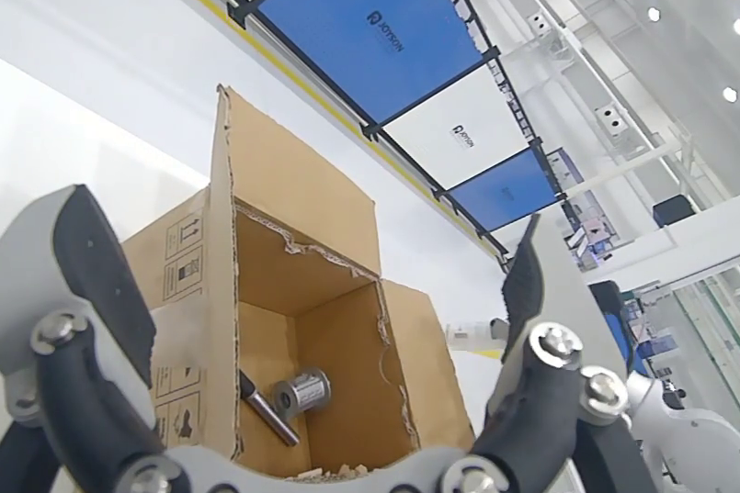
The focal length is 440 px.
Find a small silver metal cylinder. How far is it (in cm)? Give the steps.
Location: (299, 394)
Endpoints: (274, 403), (329, 382)
Apparent span = sqrt((329 - 274)^2 + (403 - 382)^2) = 59 px
True span: about 7.3 cm
Distance = focal length * true span / apparent span = 440 * 7.3 / 59 = 54.4 cm
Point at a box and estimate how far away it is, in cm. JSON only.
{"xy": [257, 276], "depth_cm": 53.7}
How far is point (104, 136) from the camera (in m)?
0.53
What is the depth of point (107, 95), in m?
1.45
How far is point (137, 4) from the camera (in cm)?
181.6
